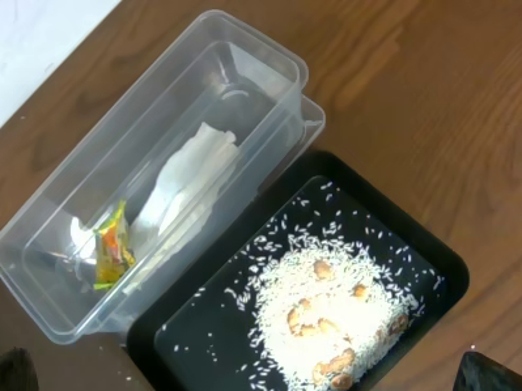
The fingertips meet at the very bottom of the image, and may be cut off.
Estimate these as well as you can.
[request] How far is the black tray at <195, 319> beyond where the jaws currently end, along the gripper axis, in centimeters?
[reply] Around 28.1cm
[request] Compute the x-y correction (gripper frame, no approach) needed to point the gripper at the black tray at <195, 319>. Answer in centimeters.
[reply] Left: 4.6cm and down: 18.6cm
